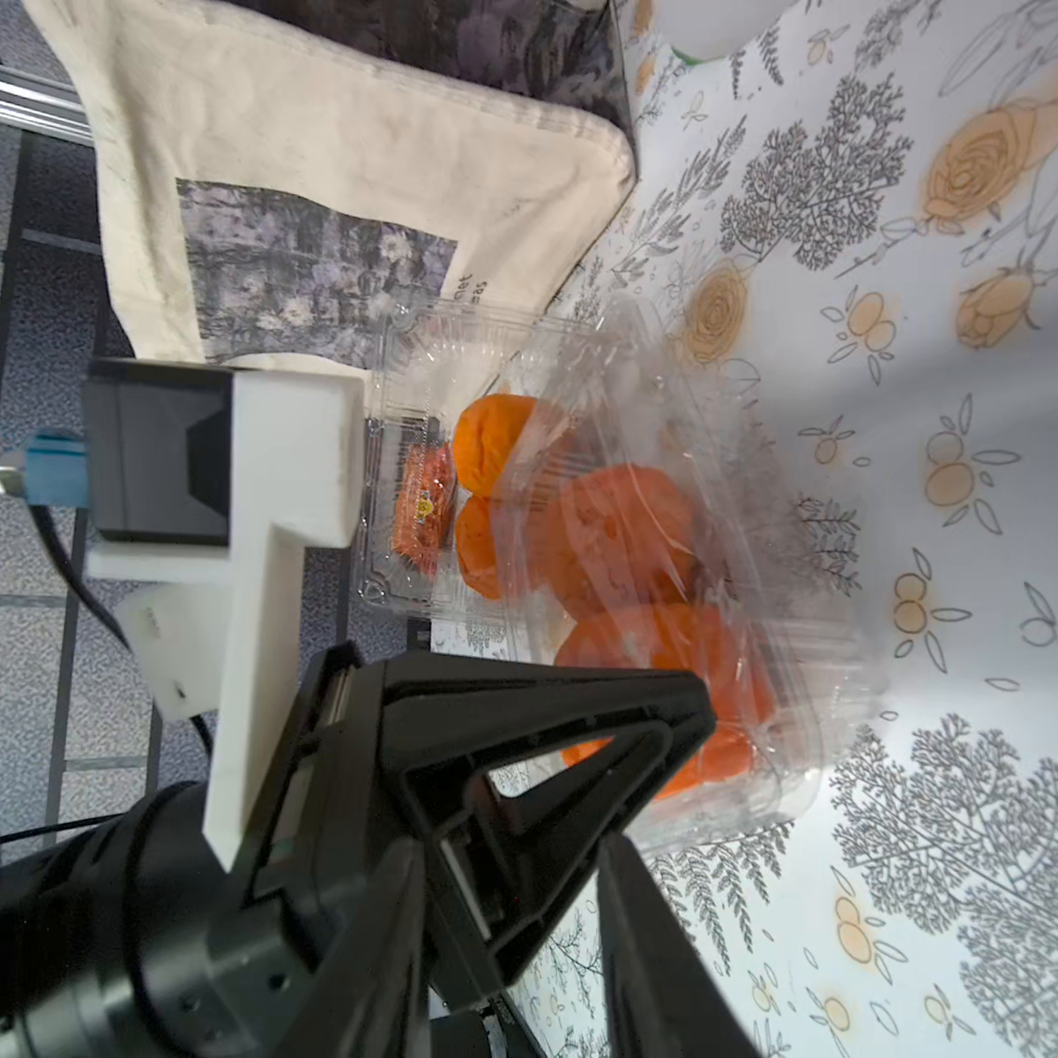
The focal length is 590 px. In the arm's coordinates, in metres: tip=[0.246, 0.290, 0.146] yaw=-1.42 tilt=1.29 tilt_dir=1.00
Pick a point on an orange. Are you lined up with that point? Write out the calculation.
Orange: at (490, 424)
Where the gripper would land if lowered vertically: (1042, 809)
Gap right in the picture ≈ -0.196 m
Gap up in the picture ≈ 0.156 m
Picture right, in the arm's axes = (cos(yaw), sin(yaw)) = (cos(-1.42), sin(-1.42)) = (0.150, -0.989)
Picture up, in the arm's axes = (-sin(yaw), cos(yaw)) = (0.989, 0.150)
Move = gap right × picture right + gap up × picture up = -0.196 × (0.150, -0.989) + 0.156 × (0.989, 0.150) = (0.125, 0.217) m
Goal = tip + move = (0.246, 0.290) + (0.125, 0.217) = (0.371, 0.507) m
Distance to move = √(0.125² + 0.217²) = 0.250 m
Lined up (within 0.02 m)? 0.250 ≥ 0.02, so no
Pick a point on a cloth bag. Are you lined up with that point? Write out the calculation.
Cloth bag: at (314, 178)
Where the gripper would land if lowered vertically: (1042, 809)
Gap right in the picture ≈ -0.219 m
Gap up in the picture ≈ 0.292 m
Picture right, in the arm's axes = (cos(yaw), sin(yaw)) = (cos(-1.42), sin(-1.42)) = (0.150, -0.989)
Picture up, in the arm's axes = (-sin(yaw), cos(yaw)) = (0.989, 0.150)
Move = gap right × picture right + gap up × picture up = -0.219 × (0.150, -0.989) + 0.292 × (0.989, 0.150) = (0.256, 0.260) m
Goal = tip + move = (0.246, 0.290) + (0.256, 0.260) = (0.502, 0.550) m
Distance to move = √(0.256² + 0.260²) = 0.365 m
Lined up (within 0.02 m)? 0.365 ≥ 0.02, so no
